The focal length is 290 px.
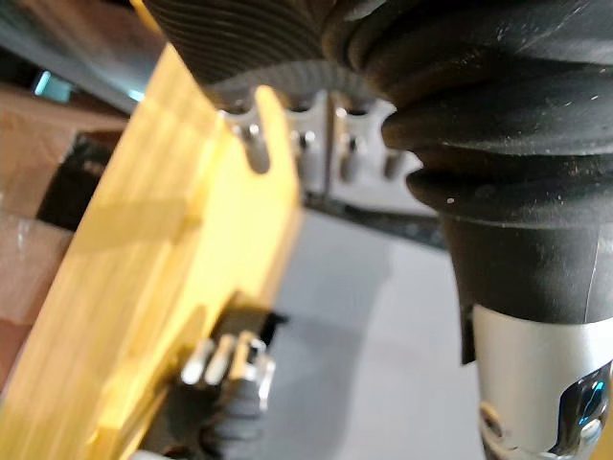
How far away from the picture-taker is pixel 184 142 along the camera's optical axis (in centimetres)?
17.4

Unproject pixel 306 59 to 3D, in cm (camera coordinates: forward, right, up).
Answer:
(7.7, -0.2, 4.7)

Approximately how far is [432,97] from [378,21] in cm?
1.7

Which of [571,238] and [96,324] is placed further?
[96,324]

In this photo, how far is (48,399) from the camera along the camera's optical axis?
0.149m

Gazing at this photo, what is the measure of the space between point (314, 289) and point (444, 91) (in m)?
0.598

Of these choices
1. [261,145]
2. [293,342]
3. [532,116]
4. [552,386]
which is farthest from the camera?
[293,342]

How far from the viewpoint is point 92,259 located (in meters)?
0.161

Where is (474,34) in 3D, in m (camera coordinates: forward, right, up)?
(0.047, 0.026, 0.033)

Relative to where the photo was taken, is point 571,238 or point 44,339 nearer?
point 571,238

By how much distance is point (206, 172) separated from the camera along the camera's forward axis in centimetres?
17.8

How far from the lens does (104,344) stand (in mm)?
154

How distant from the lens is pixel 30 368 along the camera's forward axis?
0.151 meters

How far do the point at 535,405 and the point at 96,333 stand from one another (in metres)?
0.190

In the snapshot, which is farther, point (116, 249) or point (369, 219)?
point (369, 219)

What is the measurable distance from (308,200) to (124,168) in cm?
50.5

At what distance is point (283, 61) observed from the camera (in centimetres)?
7.9

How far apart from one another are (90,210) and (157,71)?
95mm

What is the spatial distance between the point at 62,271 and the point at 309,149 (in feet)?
0.495

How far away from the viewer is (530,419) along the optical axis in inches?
2.96

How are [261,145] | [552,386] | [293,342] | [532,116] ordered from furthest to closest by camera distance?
1. [293,342]
2. [261,145]
3. [552,386]
4. [532,116]

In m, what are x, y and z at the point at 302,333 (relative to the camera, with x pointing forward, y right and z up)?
(0.612, -0.028, -0.201)

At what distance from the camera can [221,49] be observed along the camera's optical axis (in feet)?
0.248
